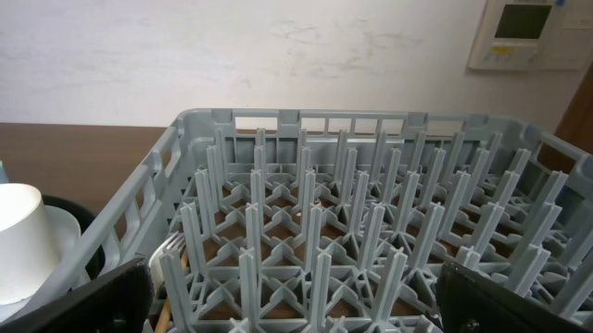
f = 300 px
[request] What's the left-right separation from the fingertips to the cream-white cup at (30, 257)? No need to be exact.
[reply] Probably 22 cm left.
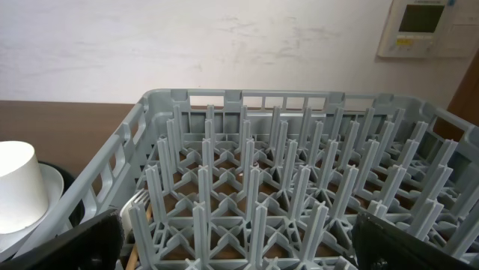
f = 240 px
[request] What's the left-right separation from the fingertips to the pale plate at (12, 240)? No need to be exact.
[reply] Probably 24 cm left.
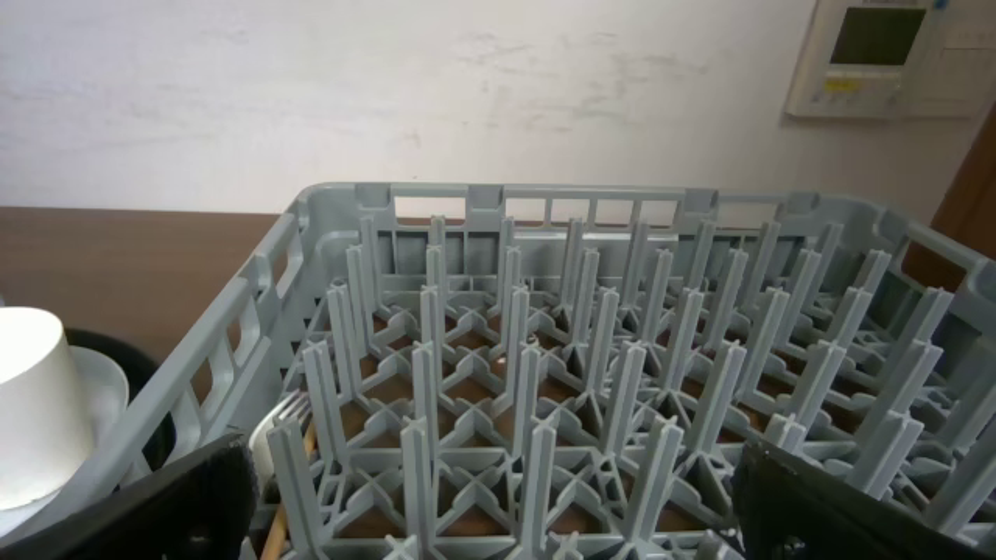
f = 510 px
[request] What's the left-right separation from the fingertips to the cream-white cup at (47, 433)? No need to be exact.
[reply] Probably 22 cm left.
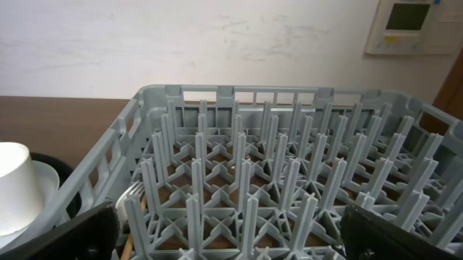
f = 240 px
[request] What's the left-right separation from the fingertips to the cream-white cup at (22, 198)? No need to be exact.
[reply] Probably 22 cm left.
